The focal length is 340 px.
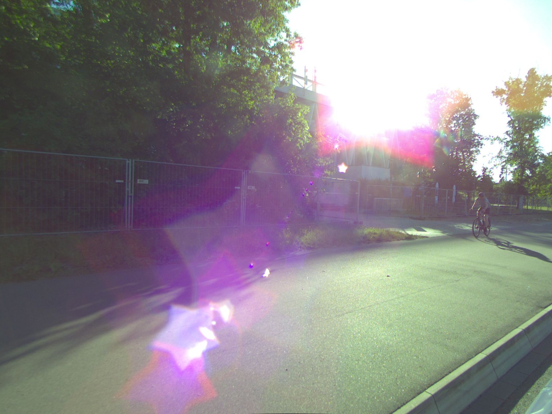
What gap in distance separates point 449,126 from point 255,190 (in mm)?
46035

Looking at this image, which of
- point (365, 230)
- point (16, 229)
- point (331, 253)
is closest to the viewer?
point (331, 253)

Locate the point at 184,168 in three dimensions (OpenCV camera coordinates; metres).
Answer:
(-3.20, -1.29, 12.18)

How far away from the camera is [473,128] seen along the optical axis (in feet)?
157

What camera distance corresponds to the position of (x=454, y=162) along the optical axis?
50044 mm

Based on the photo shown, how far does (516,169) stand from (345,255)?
56.1 meters

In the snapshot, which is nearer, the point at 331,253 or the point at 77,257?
the point at 77,257

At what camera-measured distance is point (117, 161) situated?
410 inches

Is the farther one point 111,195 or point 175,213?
point 175,213

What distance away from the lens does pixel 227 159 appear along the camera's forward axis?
13016 mm

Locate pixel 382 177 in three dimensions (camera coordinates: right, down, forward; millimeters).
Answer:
(9821, -2578, 31083)

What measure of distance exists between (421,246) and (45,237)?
8.95 m

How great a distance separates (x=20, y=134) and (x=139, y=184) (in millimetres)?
3088

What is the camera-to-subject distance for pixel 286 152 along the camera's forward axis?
1320 centimetres

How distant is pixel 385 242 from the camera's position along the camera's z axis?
31.9 ft

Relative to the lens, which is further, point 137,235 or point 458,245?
point 458,245

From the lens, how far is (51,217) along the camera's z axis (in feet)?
28.8

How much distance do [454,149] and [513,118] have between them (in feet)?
28.2

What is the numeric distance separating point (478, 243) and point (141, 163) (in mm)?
10629

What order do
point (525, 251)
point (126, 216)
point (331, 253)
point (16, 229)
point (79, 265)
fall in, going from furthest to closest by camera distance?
1. point (126, 216)
2. point (525, 251)
3. point (16, 229)
4. point (331, 253)
5. point (79, 265)

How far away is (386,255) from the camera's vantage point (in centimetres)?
768

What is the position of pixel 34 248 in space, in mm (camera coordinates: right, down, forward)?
(-4524, 741, 6666)

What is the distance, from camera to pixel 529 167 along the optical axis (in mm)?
49227
